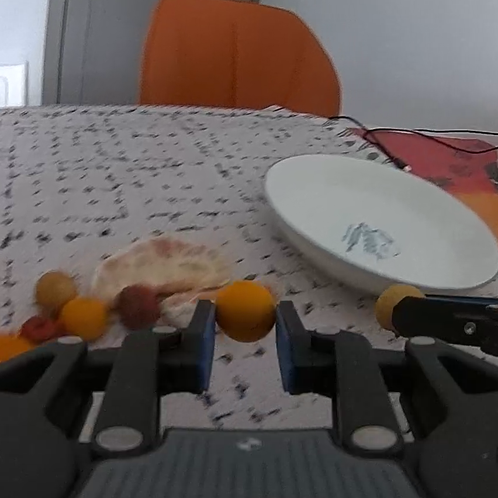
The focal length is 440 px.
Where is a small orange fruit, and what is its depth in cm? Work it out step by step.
Position in the image: (245, 309)
Edges: (246, 280), (246, 342)
Size in the image = 342 - 280 = 62 px
Actual size ≈ 2.1 cm
Distance from the camera = focal length × actual size / size in the image = 440 × 2.1 / 62 = 14.9 cm
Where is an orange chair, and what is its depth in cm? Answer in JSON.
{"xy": [238, 58], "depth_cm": 88.6}
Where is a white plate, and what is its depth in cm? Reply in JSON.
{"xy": [398, 192], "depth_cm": 40.8}
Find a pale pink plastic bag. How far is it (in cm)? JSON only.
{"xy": [165, 265], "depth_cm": 25.9}
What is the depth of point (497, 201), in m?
0.55
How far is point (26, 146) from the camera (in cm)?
39.0
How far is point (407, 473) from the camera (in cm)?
5.1
